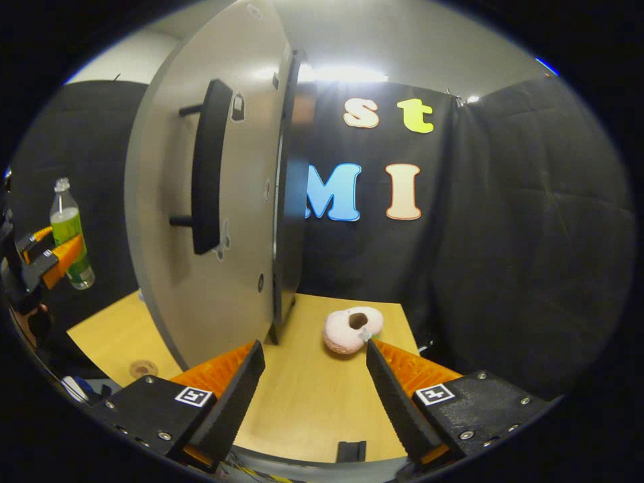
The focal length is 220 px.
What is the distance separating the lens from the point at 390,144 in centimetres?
88.3

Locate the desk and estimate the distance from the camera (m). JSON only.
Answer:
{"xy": [314, 402], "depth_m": 0.326}

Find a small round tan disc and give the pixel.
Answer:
(143, 367)

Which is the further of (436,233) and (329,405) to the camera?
(436,233)

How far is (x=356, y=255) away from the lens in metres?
0.843

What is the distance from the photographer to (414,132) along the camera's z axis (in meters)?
0.876

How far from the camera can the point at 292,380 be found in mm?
388

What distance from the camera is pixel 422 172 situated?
85.0 centimetres

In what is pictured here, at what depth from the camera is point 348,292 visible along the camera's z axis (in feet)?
2.767

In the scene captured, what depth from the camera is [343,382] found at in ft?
1.285

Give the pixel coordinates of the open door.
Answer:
(199,221)

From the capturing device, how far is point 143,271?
9.8cm

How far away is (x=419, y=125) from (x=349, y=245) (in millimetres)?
810

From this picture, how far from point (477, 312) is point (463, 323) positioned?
77mm

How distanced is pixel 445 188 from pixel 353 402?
94.9 centimetres

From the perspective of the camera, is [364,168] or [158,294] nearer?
[158,294]

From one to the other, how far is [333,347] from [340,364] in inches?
2.14

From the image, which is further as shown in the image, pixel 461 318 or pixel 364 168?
pixel 364 168

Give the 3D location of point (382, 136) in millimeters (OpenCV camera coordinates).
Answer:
(295, -573, 893)

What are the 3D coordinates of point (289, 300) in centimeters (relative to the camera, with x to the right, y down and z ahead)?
(-8.5, 17.8, 54.4)
